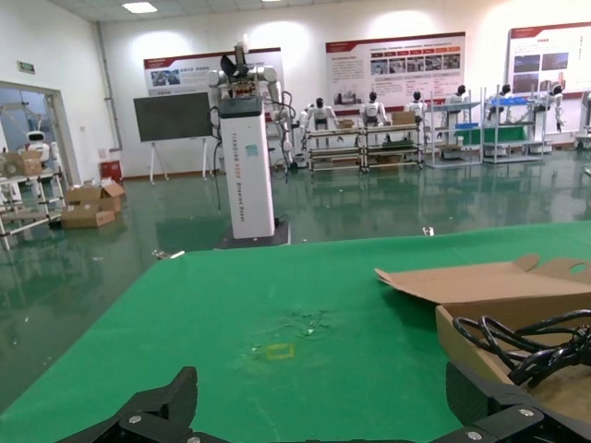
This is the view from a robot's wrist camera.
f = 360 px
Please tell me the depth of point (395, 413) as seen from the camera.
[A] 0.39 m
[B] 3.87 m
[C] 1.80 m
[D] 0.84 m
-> A
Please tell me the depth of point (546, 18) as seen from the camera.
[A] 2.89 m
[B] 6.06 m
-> B
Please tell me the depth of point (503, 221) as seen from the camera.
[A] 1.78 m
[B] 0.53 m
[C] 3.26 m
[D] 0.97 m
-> C
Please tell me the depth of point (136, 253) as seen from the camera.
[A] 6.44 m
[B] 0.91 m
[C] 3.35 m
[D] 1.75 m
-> C
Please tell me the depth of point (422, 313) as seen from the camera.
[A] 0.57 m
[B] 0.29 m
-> A
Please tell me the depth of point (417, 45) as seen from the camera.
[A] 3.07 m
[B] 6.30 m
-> B
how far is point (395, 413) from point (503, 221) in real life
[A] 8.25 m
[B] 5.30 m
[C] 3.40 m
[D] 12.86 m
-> C
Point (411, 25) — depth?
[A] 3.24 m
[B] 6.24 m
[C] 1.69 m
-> B
